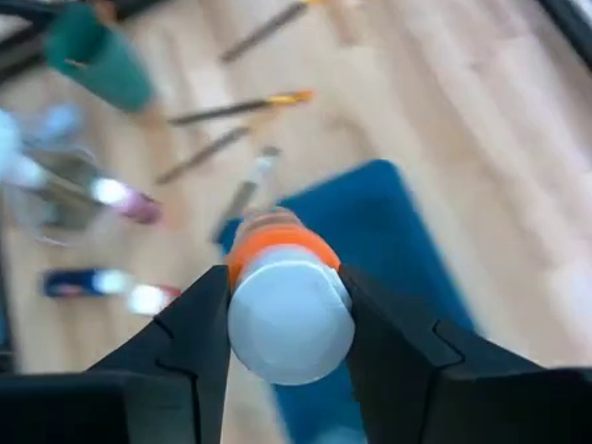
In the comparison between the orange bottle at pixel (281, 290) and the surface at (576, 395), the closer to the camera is the surface at (576, 395).
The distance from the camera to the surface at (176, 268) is 0.497 meters.
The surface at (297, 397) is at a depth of 0.437 meters.
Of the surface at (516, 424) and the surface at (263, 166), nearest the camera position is the surface at (516, 424).
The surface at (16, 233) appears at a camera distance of 0.548 meters.
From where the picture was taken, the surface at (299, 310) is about 0.090 meters away.
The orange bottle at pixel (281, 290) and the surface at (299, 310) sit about 0.006 meters from each other.
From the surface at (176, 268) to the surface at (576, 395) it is 0.486 meters.
